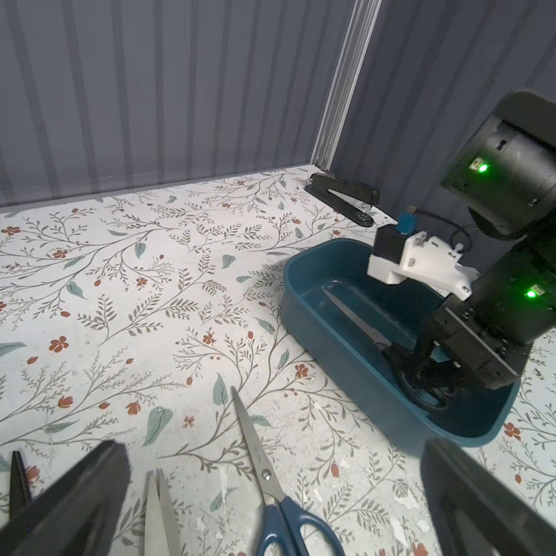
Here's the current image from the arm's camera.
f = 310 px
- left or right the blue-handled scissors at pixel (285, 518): Right
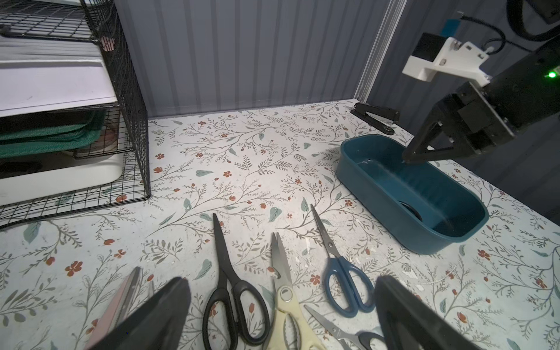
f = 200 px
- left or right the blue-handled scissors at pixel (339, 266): Right
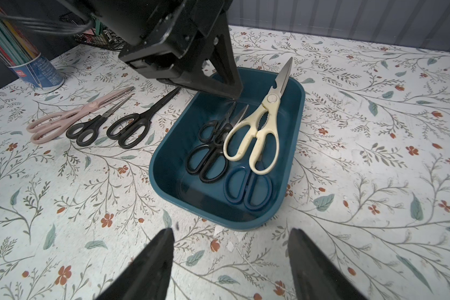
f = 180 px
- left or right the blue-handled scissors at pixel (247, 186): Right
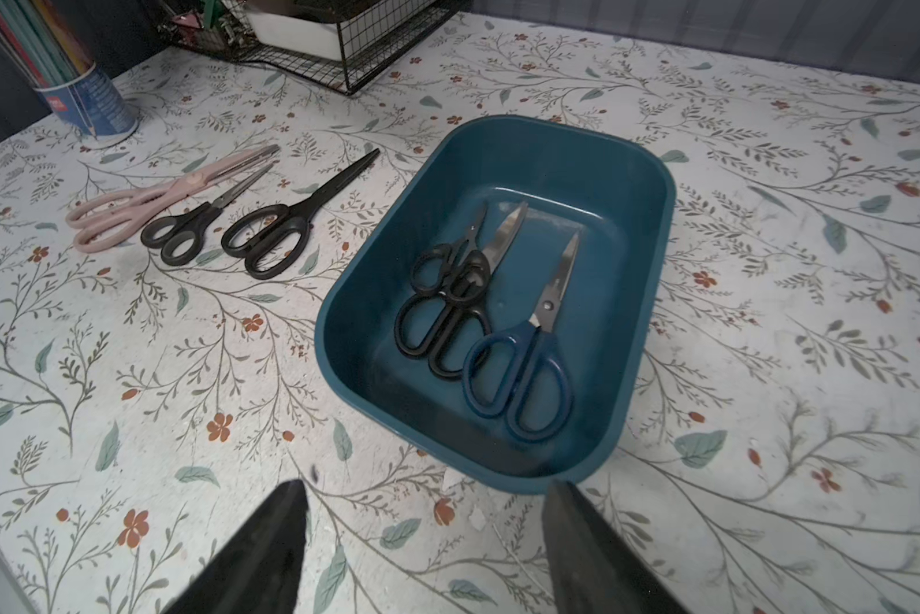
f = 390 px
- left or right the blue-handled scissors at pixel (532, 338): Right
